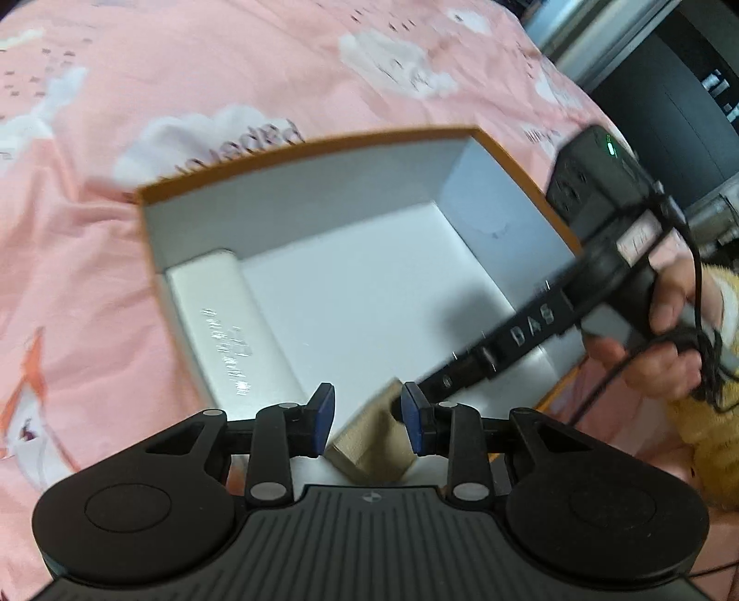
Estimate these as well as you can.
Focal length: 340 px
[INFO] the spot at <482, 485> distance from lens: 0.061 m
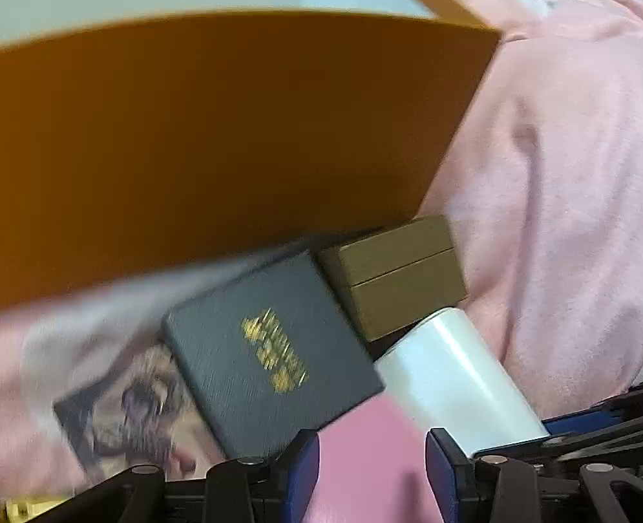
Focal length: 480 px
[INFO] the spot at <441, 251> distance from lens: 0.207 m
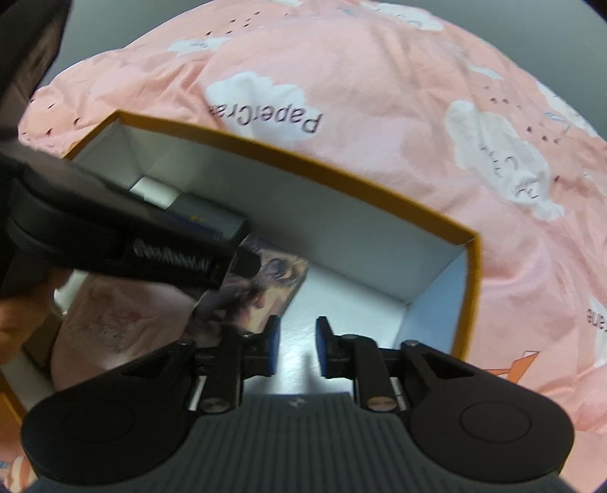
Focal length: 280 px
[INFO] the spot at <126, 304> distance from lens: 0.162 m
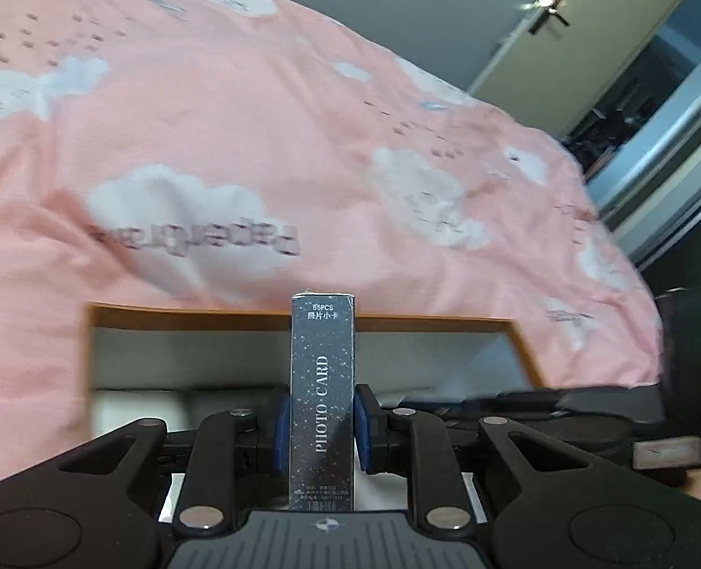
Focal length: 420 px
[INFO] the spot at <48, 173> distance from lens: 0.238 m
